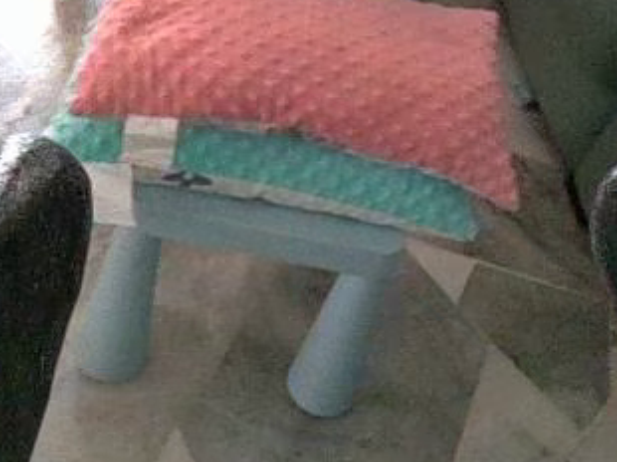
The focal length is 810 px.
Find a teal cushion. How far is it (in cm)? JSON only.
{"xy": [277, 168], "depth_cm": 78.8}
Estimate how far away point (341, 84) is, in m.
0.751
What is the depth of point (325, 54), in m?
0.763
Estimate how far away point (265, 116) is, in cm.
73.5
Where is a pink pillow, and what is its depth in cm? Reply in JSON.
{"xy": [379, 74], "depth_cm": 76.5}
